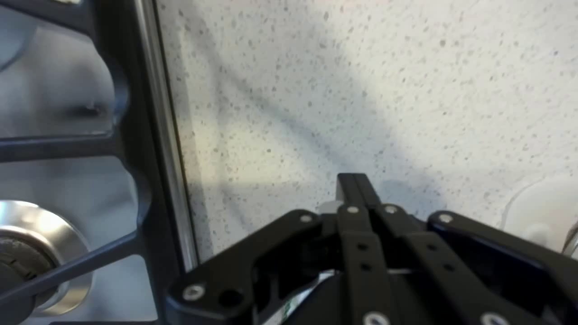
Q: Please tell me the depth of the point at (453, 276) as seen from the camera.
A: Roughly 8.5 cm.
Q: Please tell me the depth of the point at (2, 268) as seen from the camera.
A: Roughly 24.0 cm.
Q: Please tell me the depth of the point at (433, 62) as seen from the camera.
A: Roughly 21.2 cm.
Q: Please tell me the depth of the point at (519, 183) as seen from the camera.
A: Roughly 24.2 cm.
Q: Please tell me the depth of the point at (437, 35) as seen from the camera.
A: Roughly 20.7 cm.
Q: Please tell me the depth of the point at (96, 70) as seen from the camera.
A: Roughly 23.1 cm.
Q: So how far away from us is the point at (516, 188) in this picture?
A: 24.3 cm or so.
